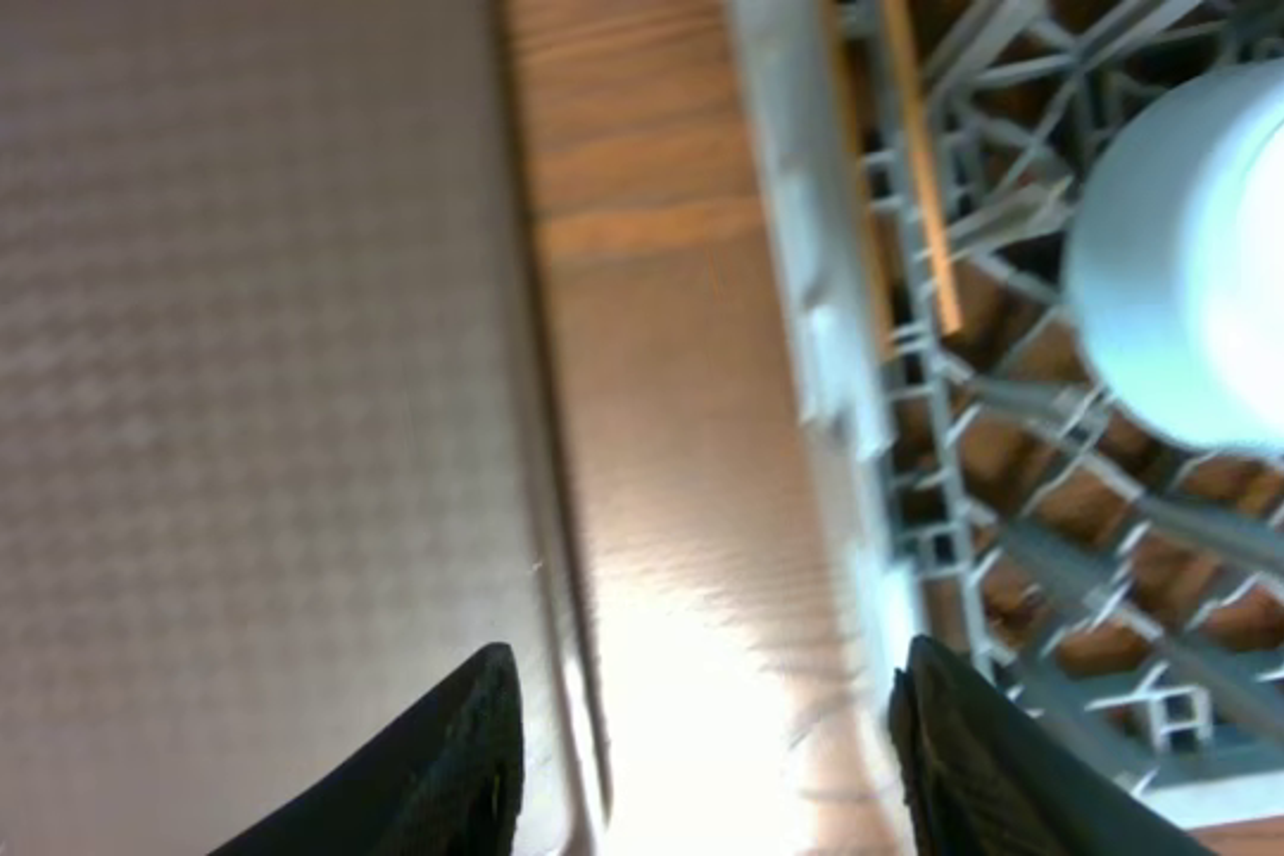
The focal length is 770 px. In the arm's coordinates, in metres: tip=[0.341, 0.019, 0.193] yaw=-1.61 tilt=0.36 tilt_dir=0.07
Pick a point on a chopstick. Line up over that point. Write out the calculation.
Chopstick: at (923, 165)
Where the gripper would land: (722, 479)
Offset right in the picture ≈ 0.068 m
Offset up in the picture ≈ 0.112 m
Picture right, in the arm's axes = (cos(yaw), sin(yaw)) = (cos(-1.61), sin(-1.61)) = (-0.039, -0.999)
Picture up, in the arm's axes = (-sin(yaw), cos(yaw)) = (0.999, -0.039)
Move = offset right × picture right + offset up × picture up = 0.068 × (-0.039, -0.999) + 0.112 × (0.999, -0.039) = (0.109, -0.072) m
New position = tip + move = (0.341, 0.019) + (0.109, -0.072) = (0.450, -0.053) m
Length of the move = √(0.109² + (-0.072)²) = 0.131 m
Lined up before the move (within 0.02 m)? 0.131 ≥ 0.02, so no
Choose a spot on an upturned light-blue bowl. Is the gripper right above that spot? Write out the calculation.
Upturned light-blue bowl: at (1275, 250)
Where the gripper would land: (722, 479)
Offset right in the picture ≈ 0.136 m
Offset up in the picture ≈ 0.071 m
Picture right, in the arm's axes = (cos(yaw), sin(yaw)) = (cos(-1.61), sin(-1.61)) = (-0.039, -0.999)
Picture up, in the arm's axes = (-sin(yaw), cos(yaw)) = (0.999, -0.039)
Move = offset right × picture right + offset up × picture up = 0.136 × (-0.039, -0.999) + 0.071 × (0.999, -0.039) = (0.066, -0.139) m
New position = tip + move = (0.341, 0.019) + (0.066, -0.139) = (0.407, -0.120) m
Length of the move = √(0.066² + (-0.139)²) = 0.154 m
Lined up (within 0.02 m)? 0.154 ≥ 0.02, so no
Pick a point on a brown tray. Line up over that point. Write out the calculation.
Brown tray: at (205, 357)
Where the gripper would land: (722, 479)
Offset right in the picture ≈ -0.205 m
Offset up in the picture ≈ 0.047 m
Picture right, in the arm's axes = (cos(yaw), sin(yaw)) = (cos(-1.61), sin(-1.61)) = (-0.039, -0.999)
Picture up, in the arm's axes = (-sin(yaw), cos(yaw)) = (0.999, -0.039)
Move = offset right × picture right + offset up × picture up = -0.205 × (-0.039, -0.999) + 0.047 × (0.999, -0.039) = (0.055, 0.203) m
New position = tip + move = (0.341, 0.019) + (0.055, 0.203) = (0.396, 0.222) m
Length of the move = √(0.055² + 0.203²) = 0.210 m
Lined up before the move (within 0.02 m)? 0.210 ≥ 0.02, so no
